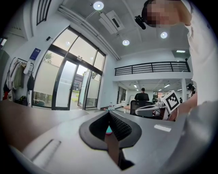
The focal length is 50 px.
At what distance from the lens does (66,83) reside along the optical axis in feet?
6.29

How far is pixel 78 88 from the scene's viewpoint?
2853 millimetres

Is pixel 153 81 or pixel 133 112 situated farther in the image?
pixel 153 81

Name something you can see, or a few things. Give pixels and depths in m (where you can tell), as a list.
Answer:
- person (142,95): 1.071 m
- teal bottle (108,130)

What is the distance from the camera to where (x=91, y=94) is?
3.04 m

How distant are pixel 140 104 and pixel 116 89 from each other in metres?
3.95

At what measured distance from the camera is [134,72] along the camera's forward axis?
3648 mm

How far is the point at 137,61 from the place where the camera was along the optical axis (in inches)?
143.19

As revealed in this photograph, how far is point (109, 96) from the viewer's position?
4.04 meters

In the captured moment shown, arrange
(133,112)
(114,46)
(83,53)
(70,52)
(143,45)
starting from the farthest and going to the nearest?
1. (114,46)
2. (143,45)
3. (83,53)
4. (70,52)
5. (133,112)

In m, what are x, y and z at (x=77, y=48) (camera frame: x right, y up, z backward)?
(-1.707, 2.031, -2.162)

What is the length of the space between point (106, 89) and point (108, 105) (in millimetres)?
1286

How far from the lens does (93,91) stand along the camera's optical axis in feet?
10.23

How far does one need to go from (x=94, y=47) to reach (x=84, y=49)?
887mm

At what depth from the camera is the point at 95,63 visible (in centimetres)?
326.9

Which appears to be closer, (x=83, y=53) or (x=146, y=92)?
(x=83, y=53)

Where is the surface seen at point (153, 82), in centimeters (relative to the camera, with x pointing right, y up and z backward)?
(389.2, 31.3, -373.4)

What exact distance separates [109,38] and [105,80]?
3499 mm
